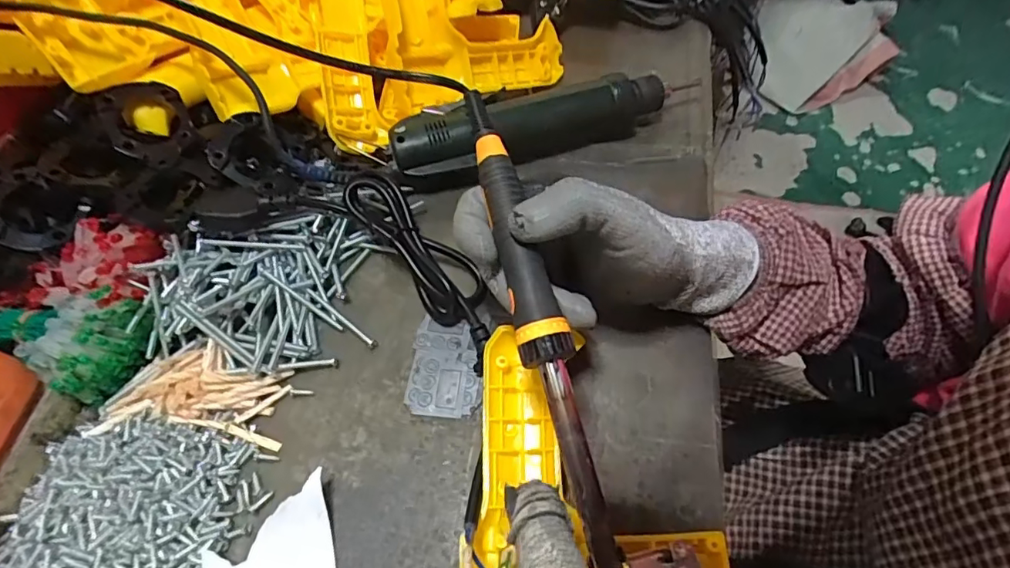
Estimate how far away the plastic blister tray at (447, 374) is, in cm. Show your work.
Opposite edges: (428, 315), (428, 417)
Actual span across the line of sight ≈ 6.1 cm
Apparent span = 417 - 315 = 102 px
Focal length ≈ 520 px
Depth = focal length · actual span / apparent span = 520 · 6.1 / 102 = 31.1 cm
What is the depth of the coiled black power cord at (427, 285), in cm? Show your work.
Opposite edges: (347, 181), (483, 359)
Actual span across the line of sight ≈ 14.2 cm
Apparent span = √((483 - 347)² + (359 - 181)²) = 224 px
Depth = focal length · actual span / apparent span = 520 · 14.2 / 224 = 33.0 cm
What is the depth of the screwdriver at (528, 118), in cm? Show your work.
Opposite edges: (390, 145), (669, 96)
Actual span across the line of sight ≈ 21.8 cm
Apparent span = √((669 - 390)² + (145 - 96)²) = 283 px
Depth = focal length · actual span / apparent span = 520 · 21.8 / 283 = 40.1 cm
